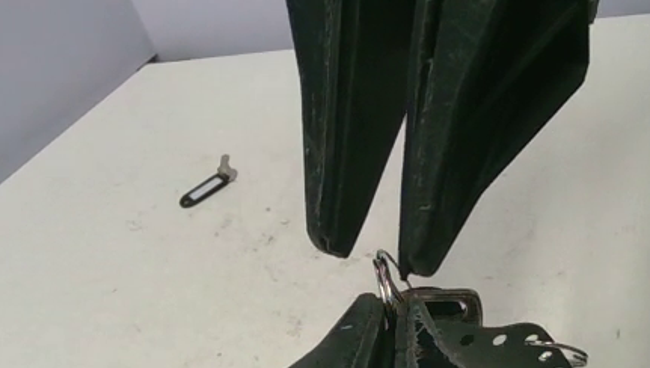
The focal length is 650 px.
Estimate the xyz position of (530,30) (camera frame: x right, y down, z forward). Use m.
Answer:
(0.050, -0.038, 0.158)

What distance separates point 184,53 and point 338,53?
867 mm

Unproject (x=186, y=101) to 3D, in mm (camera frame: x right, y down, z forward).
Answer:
(-156, -93, 789)

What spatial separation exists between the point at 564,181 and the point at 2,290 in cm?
45.9

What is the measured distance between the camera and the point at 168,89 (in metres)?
0.835

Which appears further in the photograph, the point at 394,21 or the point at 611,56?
the point at 611,56

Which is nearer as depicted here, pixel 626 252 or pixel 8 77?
pixel 626 252

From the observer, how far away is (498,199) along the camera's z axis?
0.458 meters

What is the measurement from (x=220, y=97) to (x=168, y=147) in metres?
0.101

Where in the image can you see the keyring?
(504, 362)

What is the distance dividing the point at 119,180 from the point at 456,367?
617mm

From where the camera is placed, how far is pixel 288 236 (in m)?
0.504

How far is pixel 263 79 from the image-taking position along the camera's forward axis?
771 mm

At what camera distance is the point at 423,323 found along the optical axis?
4.62 inches

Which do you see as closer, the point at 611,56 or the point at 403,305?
the point at 403,305

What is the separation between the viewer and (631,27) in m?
0.612

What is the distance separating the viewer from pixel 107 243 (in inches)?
22.84

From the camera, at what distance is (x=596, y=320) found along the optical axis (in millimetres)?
342
